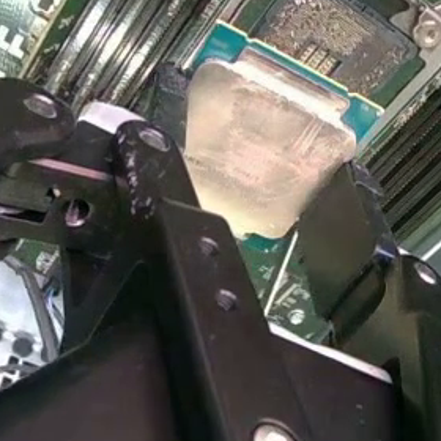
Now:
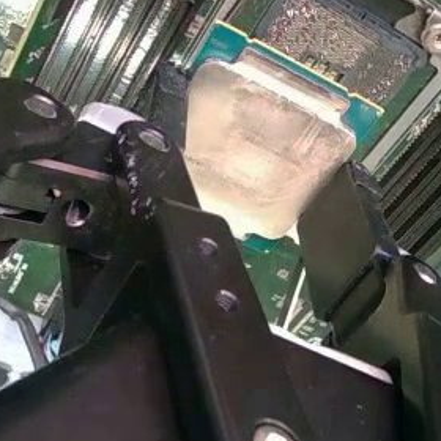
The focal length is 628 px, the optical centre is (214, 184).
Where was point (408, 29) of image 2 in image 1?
[402, 23]
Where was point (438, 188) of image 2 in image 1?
[419, 173]
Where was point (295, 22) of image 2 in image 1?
[301, 10]
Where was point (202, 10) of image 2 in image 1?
out of view
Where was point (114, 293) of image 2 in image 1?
on the gripper
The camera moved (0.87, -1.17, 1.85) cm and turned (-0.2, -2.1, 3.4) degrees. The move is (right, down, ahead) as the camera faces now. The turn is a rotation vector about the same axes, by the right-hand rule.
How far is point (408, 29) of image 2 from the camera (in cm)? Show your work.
Match in image 1: (402, 23)
Lens distortion: small
Corrected for the turn = (402, 23) rotated by (0.2, 2.1, -3.4) degrees = (417, 7)
Shift in y = 7 − 29 = -22 px
Pixels from centre = 7 − 184 = -177 px
Depth = (focal length × move down − pixels from centre × move ahead) ÷ shift = (628 × (-1.17) − (-177) × 1.85) ÷ (-22) = (-734.76 − (-327.45)) ÷ (-22) = -407.31 ÷ (-22) = 18.5 cm
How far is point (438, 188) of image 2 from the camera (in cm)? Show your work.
Match in image 1: (419, 173)
Lens distortion: small
Corrected for the turn = (419, 173) rotated by (0.2, 2.1, -3.4) degrees = (444, 158)
Shift in y = 158 − 188 = -30 px
Pixels from centre = 158 − 184 = -26 px
Depth = (focal length × move down − pixels from centre × move ahead) ÷ shift = (628 × (-1.17) − (-26) × 1.85) ÷ (-30) = (-734.76 − (-48.1)) ÷ (-30) = -686.66 ÷ (-30) = 22.9 cm
